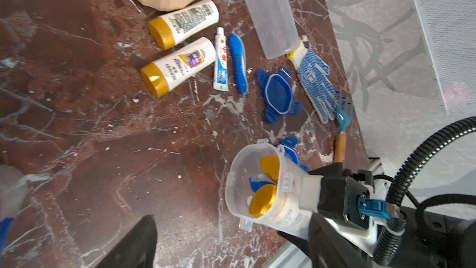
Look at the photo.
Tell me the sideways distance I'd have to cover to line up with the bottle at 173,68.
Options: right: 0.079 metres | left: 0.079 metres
left: 0.079 metres
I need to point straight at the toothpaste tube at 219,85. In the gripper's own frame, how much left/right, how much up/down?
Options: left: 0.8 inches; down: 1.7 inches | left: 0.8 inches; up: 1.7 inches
left: 0.8 inches; down: 1.7 inches
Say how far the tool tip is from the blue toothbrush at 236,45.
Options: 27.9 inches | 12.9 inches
12.9 inches
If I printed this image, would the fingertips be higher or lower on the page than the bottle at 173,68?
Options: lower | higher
lower
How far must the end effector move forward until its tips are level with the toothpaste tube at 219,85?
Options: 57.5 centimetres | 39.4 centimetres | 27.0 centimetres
27.0 centimetres
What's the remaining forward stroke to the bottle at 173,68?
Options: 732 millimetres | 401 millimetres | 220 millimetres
220 millimetres
